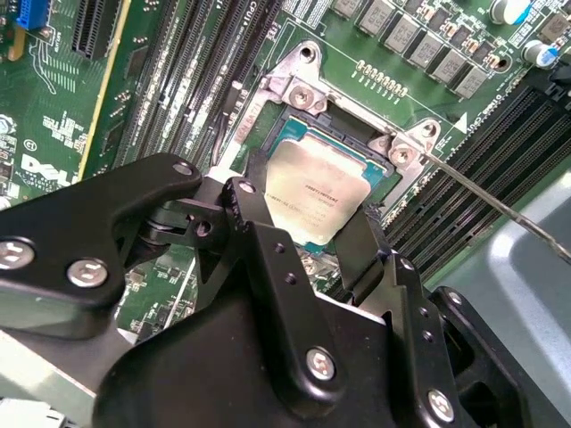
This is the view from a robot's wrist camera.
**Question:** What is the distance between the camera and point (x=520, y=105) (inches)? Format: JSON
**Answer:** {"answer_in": 5.1}

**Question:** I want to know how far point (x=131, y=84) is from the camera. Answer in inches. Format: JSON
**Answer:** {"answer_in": 4.7}

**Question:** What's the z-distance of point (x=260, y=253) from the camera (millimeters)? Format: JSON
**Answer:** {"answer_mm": 80}

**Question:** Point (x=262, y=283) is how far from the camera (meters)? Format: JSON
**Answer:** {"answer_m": 0.074}

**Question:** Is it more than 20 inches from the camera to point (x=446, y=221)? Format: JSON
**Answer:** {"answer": false}

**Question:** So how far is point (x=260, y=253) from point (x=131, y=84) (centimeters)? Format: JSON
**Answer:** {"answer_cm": 8.2}

